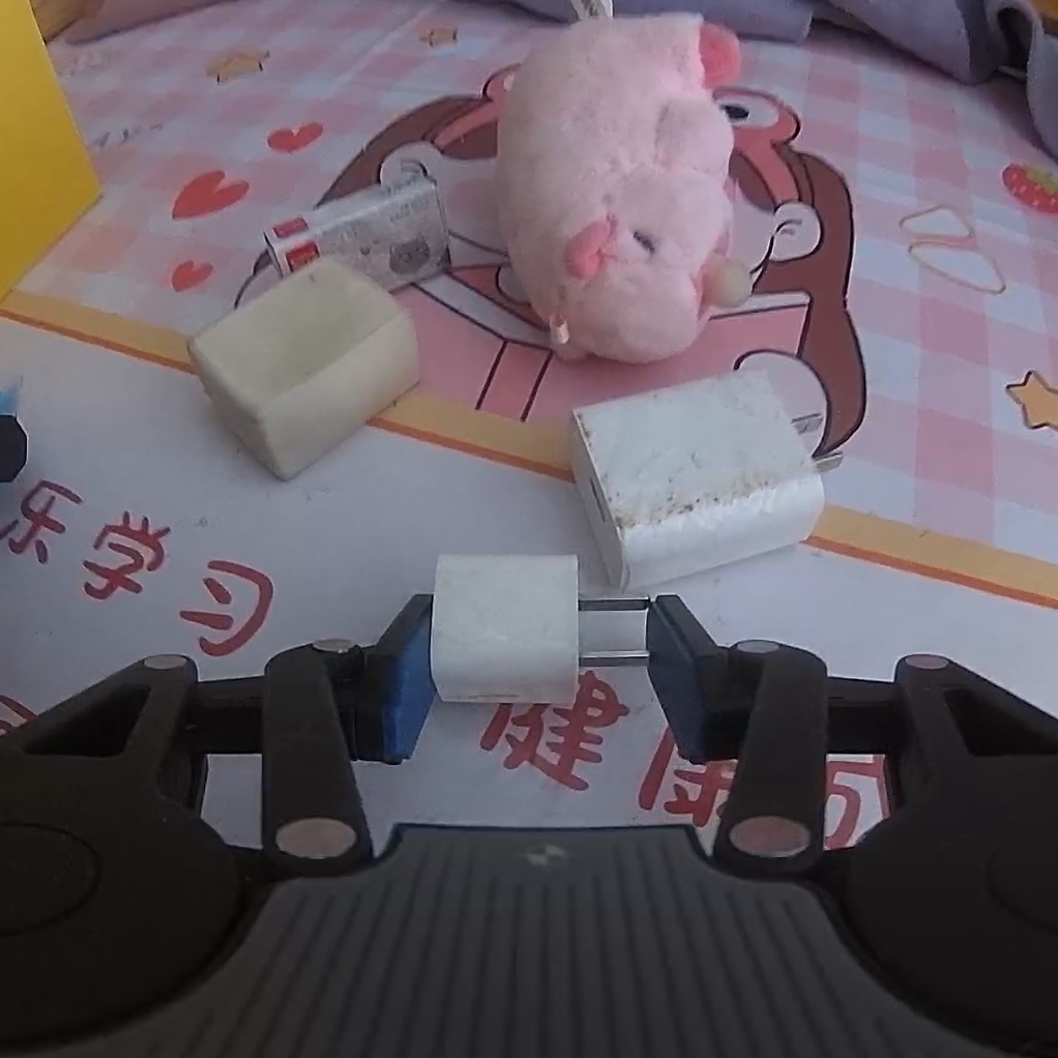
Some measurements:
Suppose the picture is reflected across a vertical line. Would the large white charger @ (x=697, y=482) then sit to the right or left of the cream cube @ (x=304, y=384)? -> Left.
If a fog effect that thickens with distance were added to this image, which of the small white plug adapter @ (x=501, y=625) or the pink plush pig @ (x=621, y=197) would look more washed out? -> The pink plush pig.
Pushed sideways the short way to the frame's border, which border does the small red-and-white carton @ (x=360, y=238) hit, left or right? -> Left.
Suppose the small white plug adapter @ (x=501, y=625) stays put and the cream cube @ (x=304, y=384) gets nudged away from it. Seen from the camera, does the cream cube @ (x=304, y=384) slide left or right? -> Left.
